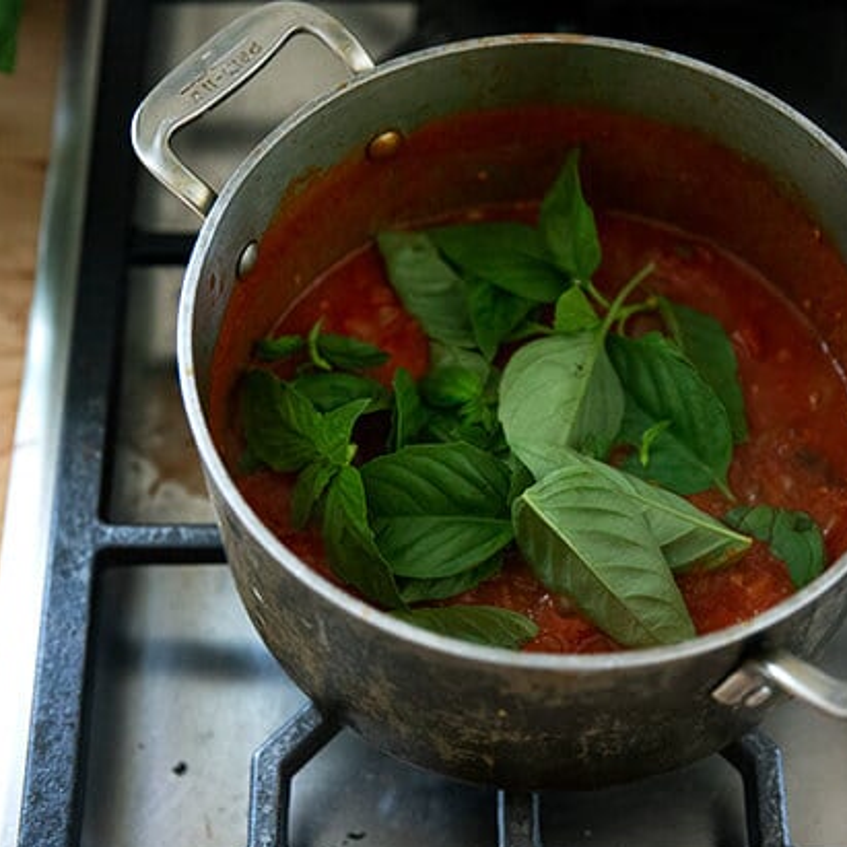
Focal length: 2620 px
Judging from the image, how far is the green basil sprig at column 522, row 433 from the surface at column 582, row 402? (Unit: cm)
About 2.3 centimeters.
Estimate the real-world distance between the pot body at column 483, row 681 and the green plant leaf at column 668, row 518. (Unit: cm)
Just about 10.0 centimeters.
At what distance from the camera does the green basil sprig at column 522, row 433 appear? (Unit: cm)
About 82.0 centimeters.
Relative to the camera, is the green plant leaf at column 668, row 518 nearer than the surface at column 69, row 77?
yes
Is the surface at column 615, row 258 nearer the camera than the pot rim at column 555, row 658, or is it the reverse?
The pot rim at column 555, row 658 is the nearer one.
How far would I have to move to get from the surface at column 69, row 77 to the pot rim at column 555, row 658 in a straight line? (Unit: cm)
approx 35.7 centimeters
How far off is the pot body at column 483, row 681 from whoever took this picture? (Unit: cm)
It's 72.8 centimeters away.
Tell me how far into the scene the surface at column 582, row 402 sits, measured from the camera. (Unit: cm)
It's about 82.7 centimeters away.
